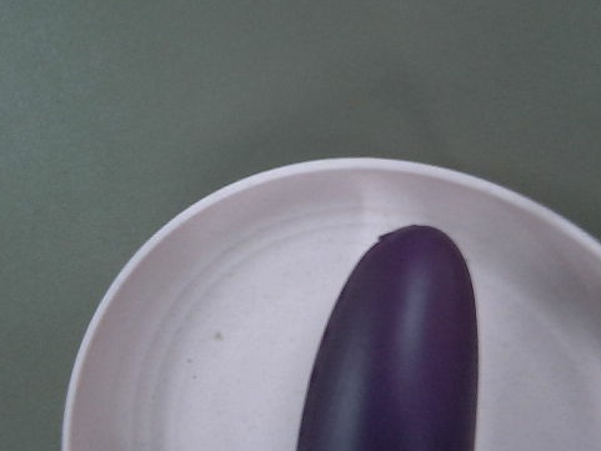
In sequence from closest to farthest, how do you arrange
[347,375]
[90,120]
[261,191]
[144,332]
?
[347,375], [261,191], [144,332], [90,120]

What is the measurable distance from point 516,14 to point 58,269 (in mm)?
191

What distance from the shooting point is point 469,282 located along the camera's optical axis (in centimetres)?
16.7

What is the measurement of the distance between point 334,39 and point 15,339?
17.2 cm

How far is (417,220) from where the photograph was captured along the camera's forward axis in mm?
179

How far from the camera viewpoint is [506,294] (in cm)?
17.6

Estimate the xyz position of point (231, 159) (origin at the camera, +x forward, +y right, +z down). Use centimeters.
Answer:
(20.9, -2.4, -2.4)

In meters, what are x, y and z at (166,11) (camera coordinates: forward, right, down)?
(0.213, -0.048, -0.078)

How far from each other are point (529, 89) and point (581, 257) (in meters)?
0.057

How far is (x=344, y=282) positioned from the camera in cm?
19.3

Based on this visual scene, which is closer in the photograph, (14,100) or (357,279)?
(357,279)

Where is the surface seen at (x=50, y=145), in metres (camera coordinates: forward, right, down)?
(0.230, -0.097, -0.031)

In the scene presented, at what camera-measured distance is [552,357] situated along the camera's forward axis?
0.174 m

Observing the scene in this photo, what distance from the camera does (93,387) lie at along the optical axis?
203 millimetres

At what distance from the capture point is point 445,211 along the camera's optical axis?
173mm

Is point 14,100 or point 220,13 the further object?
point 14,100

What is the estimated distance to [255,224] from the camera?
19.0 centimetres

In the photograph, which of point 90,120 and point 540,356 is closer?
point 540,356

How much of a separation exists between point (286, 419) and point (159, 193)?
0.307 ft

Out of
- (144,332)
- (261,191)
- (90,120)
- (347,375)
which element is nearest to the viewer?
(347,375)

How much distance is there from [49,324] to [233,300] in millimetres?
84

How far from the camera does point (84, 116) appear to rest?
0.737 ft
